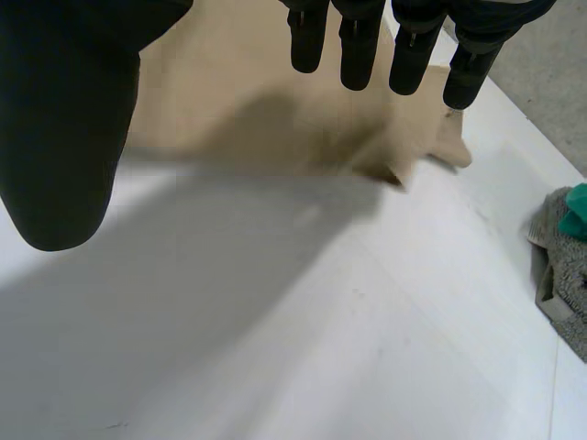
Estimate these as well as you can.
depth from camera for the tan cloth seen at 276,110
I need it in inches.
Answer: Roughly 10.1 in
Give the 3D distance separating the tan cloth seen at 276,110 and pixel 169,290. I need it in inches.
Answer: Roughly 5.9 in
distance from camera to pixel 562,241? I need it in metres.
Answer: Roughly 0.331 m
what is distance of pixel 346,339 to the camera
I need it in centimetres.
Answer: Roughly 20.1 cm
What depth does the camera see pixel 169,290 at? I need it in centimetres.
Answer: Roughly 16.6 cm
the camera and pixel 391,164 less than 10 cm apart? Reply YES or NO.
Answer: NO
